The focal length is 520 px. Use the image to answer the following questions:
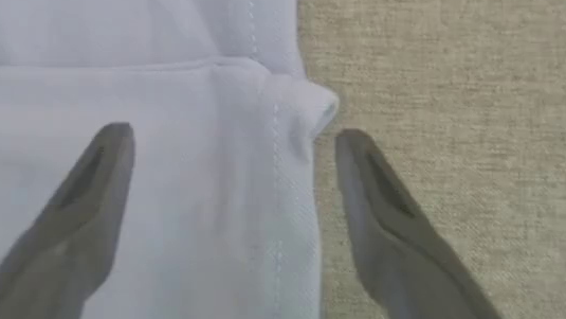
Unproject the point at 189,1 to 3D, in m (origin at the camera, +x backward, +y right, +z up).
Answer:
(-0.149, -0.027, 0.047)

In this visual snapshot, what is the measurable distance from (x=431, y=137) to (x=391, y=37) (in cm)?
2.9

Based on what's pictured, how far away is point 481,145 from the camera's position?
0.146 metres

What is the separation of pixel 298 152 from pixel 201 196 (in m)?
0.031

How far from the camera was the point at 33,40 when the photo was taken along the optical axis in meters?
0.152

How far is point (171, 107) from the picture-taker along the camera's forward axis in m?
0.149

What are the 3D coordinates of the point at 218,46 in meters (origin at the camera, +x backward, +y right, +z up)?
(-0.148, -0.018, 0.033)

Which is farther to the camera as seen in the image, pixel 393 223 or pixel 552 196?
pixel 552 196

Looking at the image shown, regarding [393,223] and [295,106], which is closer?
[393,223]

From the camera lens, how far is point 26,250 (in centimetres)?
7.4

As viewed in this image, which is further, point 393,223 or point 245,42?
point 245,42

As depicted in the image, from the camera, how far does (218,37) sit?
0.487 feet

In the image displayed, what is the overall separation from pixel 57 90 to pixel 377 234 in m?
0.109

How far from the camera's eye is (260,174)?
0.476 feet

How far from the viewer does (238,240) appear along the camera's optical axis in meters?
0.148

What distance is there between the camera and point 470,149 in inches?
5.74

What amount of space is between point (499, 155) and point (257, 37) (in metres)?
0.071

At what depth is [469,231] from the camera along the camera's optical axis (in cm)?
14.7

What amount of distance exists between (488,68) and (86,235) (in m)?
0.113

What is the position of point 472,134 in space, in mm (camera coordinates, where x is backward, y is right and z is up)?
(-146, 50, 7)

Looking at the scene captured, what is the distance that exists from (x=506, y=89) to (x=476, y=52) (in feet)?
0.040
